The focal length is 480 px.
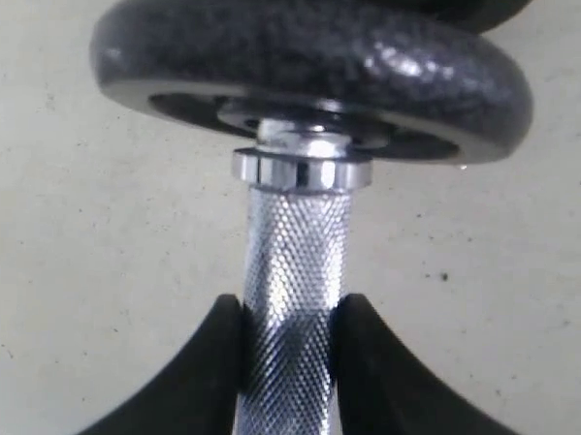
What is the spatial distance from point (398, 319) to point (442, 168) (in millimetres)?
50

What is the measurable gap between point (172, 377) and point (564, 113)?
0.359ft

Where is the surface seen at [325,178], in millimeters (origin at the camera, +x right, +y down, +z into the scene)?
(7, -7, 91)

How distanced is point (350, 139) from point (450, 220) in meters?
0.06

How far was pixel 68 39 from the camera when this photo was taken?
0.727 ft

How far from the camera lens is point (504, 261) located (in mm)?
132

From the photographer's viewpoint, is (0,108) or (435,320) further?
(0,108)

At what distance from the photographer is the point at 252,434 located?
0.337ft

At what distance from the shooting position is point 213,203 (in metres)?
0.19

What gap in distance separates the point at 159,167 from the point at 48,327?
13.0 cm

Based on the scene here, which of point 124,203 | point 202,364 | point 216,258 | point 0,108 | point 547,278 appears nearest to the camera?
point 202,364

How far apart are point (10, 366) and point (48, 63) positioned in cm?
18.4

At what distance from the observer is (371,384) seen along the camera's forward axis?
0.267 ft

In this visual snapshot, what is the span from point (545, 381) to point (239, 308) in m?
0.09

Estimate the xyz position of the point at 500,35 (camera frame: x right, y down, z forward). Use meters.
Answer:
(0.055, -0.047, 0.124)

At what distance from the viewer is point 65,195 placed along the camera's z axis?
9.51 inches

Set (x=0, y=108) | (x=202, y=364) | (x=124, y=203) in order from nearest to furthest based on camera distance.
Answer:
1. (x=202, y=364)
2. (x=124, y=203)
3. (x=0, y=108)

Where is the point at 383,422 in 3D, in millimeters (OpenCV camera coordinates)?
(14, 30, 71)

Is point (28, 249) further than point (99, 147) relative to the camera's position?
Yes

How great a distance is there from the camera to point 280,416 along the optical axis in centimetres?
10.0

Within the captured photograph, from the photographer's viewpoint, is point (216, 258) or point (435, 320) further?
point (216, 258)

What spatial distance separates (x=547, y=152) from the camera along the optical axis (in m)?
0.12

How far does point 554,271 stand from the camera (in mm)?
126
